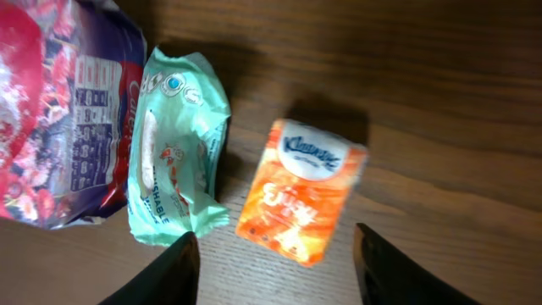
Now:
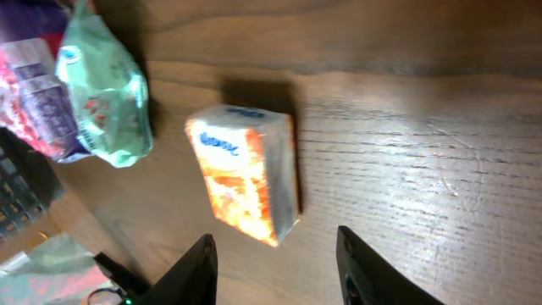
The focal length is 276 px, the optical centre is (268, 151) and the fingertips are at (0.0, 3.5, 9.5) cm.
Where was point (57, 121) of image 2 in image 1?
[85, 168]
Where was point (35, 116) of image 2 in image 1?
[62, 156]
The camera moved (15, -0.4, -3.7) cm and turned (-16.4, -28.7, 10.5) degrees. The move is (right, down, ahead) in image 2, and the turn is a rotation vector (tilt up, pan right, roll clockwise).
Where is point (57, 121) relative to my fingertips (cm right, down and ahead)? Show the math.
Same point in image 1: (85, 168)
Lens distortion: small
With the camera's turn undone = (85, 168) rotated by (16.4, 28.7, -10.5) degrees = (242, 107)
Shift in x = 242 − 57 = 185 px
Pixels from centre = 242 − 268 = -26 px
Depth = (focal length × move right − pixels from centre × move ahead) ÷ shift = (276 × 15 − (-26) × (-3.7)) ÷ 185 = (4140 − 96.2) ÷ 185 = 4043.8 ÷ 185 = 21.9 cm
Right of the camera ≈ -17.0 cm
Down from the camera ≈ -2.4 cm
From the fingertips = (right, down, depth) − fingertips = (-17.0, -2.4, 21.9) − (0.0, 3.5, 9.5) = (-17.0, -5.9, 12.4) cm
If I closed now, would that point be between the fingertips? no
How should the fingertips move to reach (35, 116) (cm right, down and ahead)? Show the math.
Same point in image 1: (62, 156)
Lens distortion: small
With the camera's turn undone = (62, 156) rotated by (16.4, 28.7, -10.5) degrees = (224, 101)
Shift in x = 224 − 35 = 189 px
Pixels from centre = 224 − 268 = -44 px
Depth = (focal length × move right − pixels from centre × move ahead) ÷ shift = (276 × 15 − (-44) × (-3.7)) ÷ 189 = (4140 − 162.8) ÷ 189 = 3977.2 ÷ 189 = 21.0 cm
Right of the camera ≈ -18.0 cm
Down from the camera ≈ -2.7 cm
From the fingertips = (right, down, depth) − fingertips = (-18.0, -2.7, 21.0) − (0.0, 3.5, 9.5) = (-18.0, -6.2, 11.5) cm
If I closed now, would that point be between the fingertips? no
